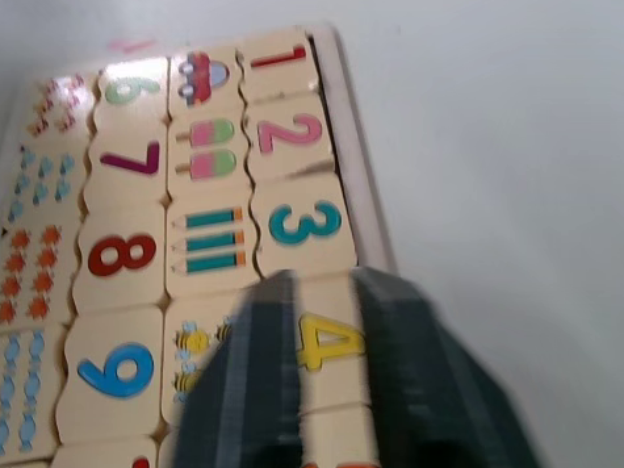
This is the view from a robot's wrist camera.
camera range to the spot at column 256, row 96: 18.4 cm
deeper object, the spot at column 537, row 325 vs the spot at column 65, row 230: the spot at column 65, row 230
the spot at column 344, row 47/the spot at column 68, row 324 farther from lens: the spot at column 344, row 47
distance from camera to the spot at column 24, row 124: 19.0 cm
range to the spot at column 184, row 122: 18.0 cm
